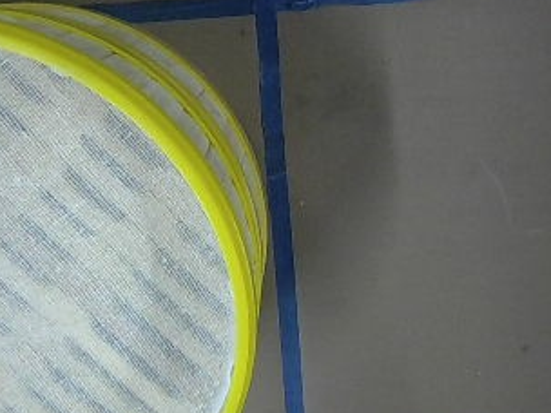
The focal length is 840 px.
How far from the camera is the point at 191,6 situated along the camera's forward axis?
0.40 m

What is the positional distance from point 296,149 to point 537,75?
0.12 meters

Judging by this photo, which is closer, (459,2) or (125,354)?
(125,354)

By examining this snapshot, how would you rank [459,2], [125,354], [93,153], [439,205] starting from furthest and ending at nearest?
1. [439,205]
2. [459,2]
3. [125,354]
4. [93,153]

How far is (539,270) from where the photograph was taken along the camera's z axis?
428mm

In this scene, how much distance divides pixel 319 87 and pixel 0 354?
0.612ft

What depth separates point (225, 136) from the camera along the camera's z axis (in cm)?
36.1

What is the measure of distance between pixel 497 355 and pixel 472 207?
8.4 centimetres

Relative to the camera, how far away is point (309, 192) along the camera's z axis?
420 mm

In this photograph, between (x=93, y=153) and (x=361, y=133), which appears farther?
(x=361, y=133)

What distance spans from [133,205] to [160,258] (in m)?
0.02

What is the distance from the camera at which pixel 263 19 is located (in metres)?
0.40

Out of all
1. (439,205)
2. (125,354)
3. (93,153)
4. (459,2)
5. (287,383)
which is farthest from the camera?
(287,383)

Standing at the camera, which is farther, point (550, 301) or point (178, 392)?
point (550, 301)

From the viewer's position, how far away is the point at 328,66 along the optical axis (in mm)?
402

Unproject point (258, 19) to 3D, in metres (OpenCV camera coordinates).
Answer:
(-0.008, -0.088, 0.397)

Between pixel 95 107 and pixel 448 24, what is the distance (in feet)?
0.57

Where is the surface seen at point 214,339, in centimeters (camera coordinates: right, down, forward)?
(-2.4, 5.4, 34.2)

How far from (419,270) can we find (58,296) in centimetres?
18.3

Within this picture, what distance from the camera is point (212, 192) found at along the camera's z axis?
0.977ft

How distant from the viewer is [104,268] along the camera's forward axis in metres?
0.34

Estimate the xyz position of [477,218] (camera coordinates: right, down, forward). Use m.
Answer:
(0.102, 0.006, 0.421)

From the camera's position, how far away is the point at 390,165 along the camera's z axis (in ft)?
1.36
